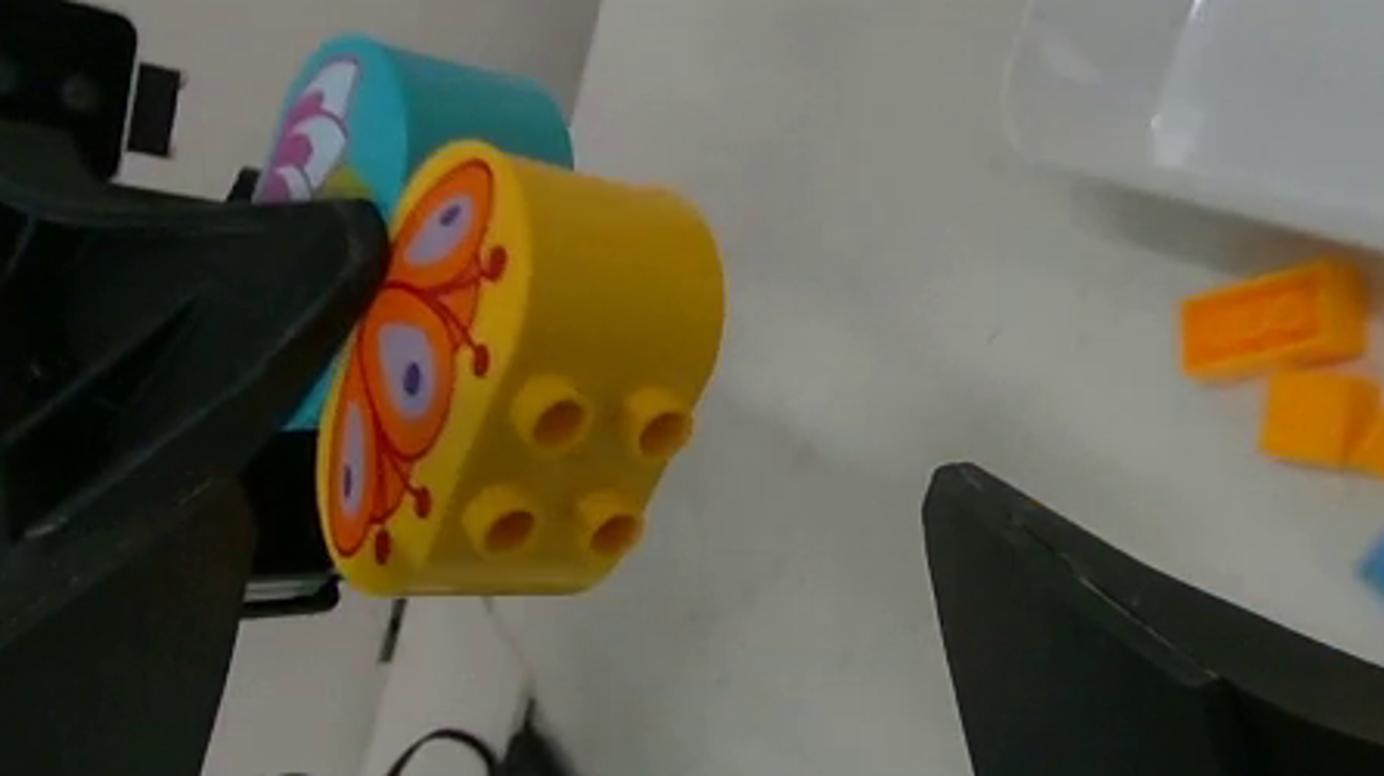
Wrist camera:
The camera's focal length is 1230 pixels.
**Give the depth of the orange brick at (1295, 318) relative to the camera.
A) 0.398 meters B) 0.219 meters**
B

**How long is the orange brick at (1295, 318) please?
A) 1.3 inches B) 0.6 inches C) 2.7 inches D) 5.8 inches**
A

